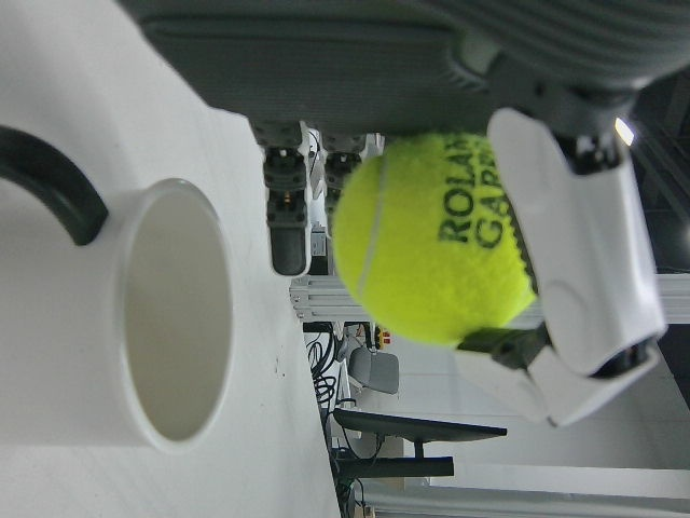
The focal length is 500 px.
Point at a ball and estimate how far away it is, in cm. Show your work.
Pixel: (437, 249)
Edges: (394, 141), (454, 344)
Size in pixels = sqrt((454 - 394)**2 + (344 - 141)**2) = 212 px
Actual size ~ 5.0 cm
Distance = focal length * actual size / size in pixels = 500 * 5.0 / 212 = 11.8 cm
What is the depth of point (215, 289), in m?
0.229
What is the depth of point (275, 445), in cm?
61.4
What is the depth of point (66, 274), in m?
0.142
